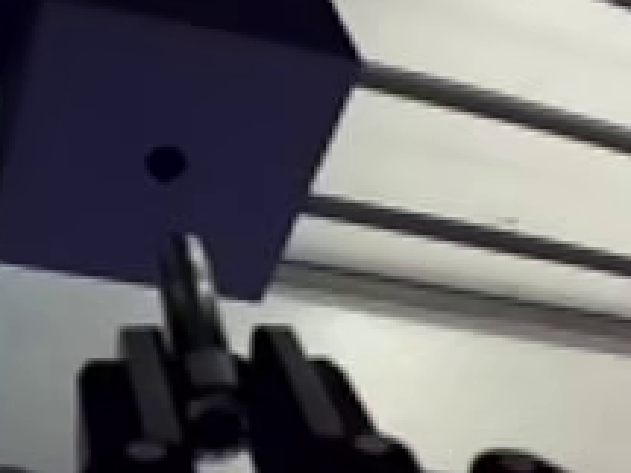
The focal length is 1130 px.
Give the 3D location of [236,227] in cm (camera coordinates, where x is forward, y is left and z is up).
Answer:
(27.7, 2.0, 0.2)

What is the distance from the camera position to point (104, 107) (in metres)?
0.248

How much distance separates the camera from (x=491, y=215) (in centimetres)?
38.8

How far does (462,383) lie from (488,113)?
11.1 cm

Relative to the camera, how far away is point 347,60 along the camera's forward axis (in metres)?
0.256

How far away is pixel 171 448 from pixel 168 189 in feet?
0.444

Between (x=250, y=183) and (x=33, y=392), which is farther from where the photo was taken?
(x=33, y=392)

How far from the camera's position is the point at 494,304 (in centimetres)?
41.5

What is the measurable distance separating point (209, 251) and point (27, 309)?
0.107 meters

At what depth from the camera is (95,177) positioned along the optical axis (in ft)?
0.852

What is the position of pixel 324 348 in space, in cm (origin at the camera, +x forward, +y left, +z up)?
(39.9, -0.3, -3.9)

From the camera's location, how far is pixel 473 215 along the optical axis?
38.6cm

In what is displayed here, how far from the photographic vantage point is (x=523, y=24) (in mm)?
344

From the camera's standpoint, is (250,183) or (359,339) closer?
(250,183)

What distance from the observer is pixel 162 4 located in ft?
0.803

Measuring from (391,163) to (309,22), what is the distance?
109mm

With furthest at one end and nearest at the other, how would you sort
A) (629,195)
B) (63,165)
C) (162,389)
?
(629,195), (63,165), (162,389)

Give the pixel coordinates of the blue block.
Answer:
(165, 80)
